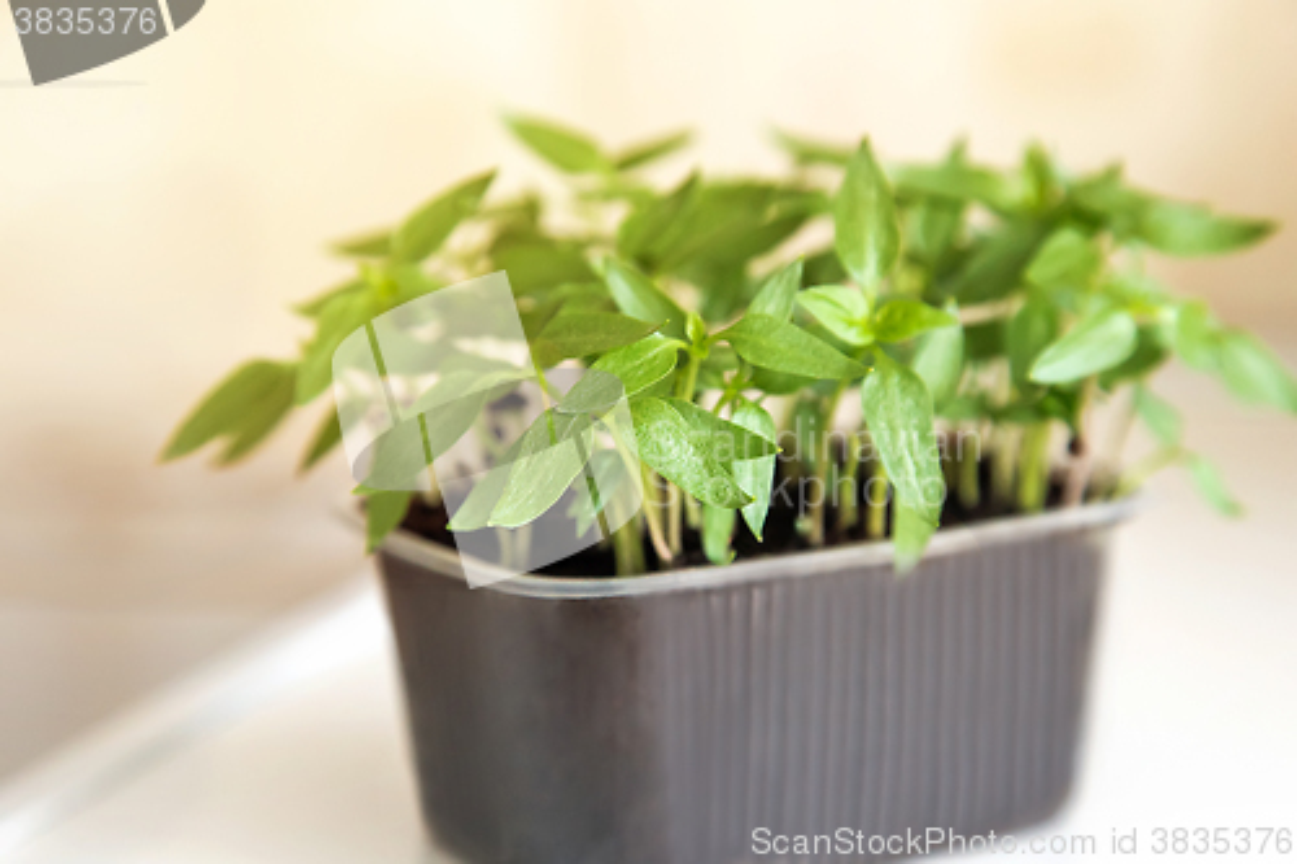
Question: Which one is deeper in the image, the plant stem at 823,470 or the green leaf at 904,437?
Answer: plant stem

